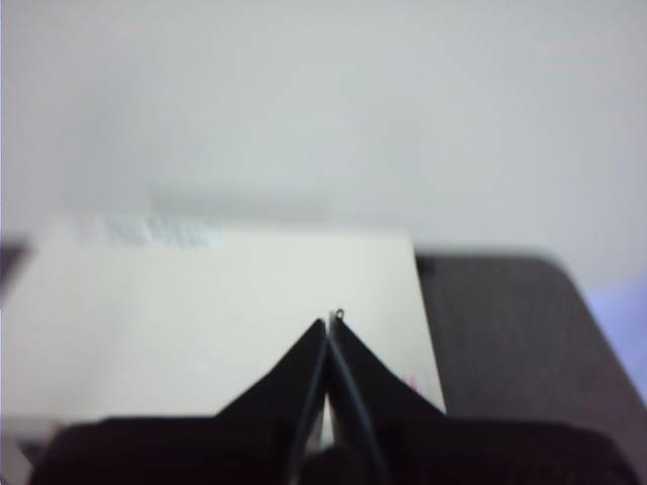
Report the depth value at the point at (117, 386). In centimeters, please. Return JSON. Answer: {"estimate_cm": 32.7}
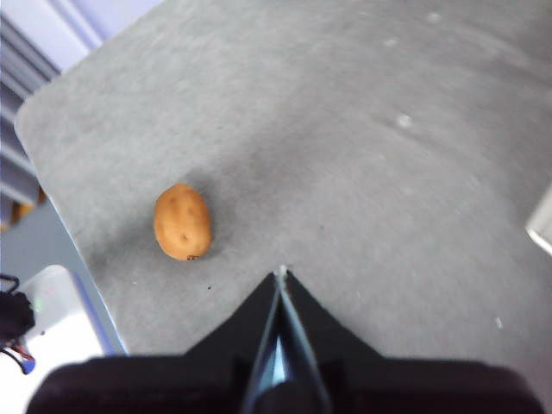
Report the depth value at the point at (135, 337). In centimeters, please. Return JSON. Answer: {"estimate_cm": 43.8}
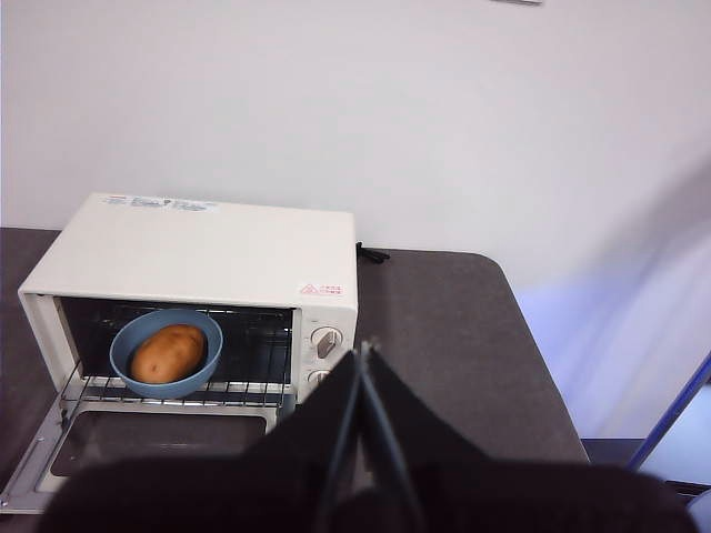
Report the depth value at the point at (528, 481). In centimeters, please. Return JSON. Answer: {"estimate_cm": 5.6}
